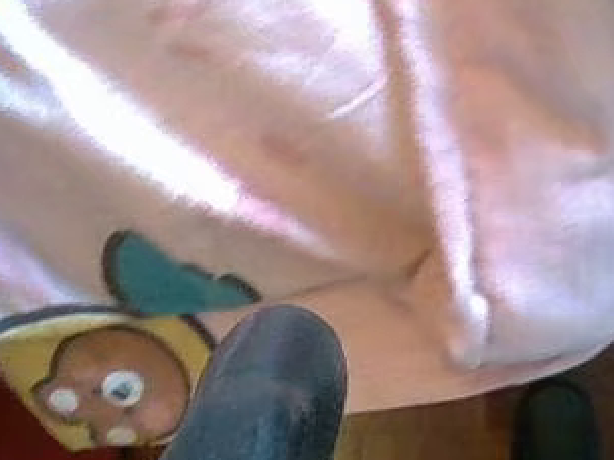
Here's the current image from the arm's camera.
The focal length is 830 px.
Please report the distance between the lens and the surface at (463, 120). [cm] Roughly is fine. About 19 cm from the camera.
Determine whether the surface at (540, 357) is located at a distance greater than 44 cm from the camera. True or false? False
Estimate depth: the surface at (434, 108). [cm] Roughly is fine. Somewhere near 19 cm.
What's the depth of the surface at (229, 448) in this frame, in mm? Close to 68 mm.
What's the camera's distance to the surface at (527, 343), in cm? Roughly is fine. Somewhere near 20 cm.
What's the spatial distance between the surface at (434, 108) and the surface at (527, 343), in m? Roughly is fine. Just about 0.06 m.
